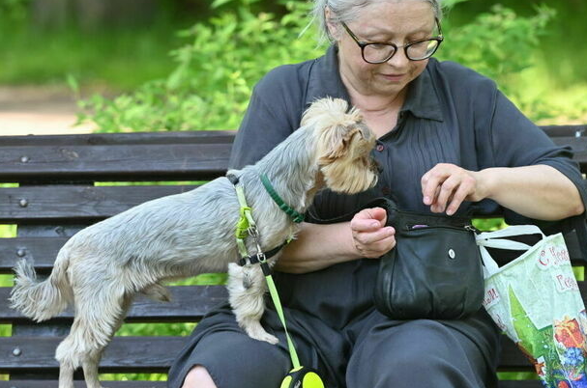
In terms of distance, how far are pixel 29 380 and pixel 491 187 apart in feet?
7.33

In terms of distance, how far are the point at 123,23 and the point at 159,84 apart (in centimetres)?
2010

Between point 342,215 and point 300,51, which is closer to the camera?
point 342,215

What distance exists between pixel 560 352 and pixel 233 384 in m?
1.08

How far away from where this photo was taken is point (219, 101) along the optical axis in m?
10.3

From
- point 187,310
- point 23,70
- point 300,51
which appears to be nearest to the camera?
point 187,310

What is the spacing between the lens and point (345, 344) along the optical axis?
6847mm

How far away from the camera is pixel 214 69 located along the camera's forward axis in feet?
35.1

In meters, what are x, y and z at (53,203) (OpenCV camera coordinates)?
(-0.91, 0.03, 8.13)

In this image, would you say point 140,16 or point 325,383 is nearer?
point 325,383

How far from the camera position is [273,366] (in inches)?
252

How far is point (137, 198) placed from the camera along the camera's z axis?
8.16 meters

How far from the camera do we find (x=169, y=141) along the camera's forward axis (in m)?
8.22

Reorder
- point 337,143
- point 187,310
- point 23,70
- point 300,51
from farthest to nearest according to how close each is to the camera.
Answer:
point 23,70, point 300,51, point 187,310, point 337,143

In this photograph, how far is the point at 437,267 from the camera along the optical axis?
6506 mm

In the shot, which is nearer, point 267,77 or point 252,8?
point 267,77

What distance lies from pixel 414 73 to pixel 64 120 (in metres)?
14.2

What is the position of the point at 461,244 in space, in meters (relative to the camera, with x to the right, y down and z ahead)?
(0.52, 0.16, 6.63)

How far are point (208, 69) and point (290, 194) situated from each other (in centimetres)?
414

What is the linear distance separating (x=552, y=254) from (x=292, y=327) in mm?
875

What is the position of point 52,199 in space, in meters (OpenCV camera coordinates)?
(-0.91, 0.02, 8.13)

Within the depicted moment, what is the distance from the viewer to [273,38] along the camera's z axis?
1098 cm

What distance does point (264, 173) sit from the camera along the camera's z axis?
677 cm
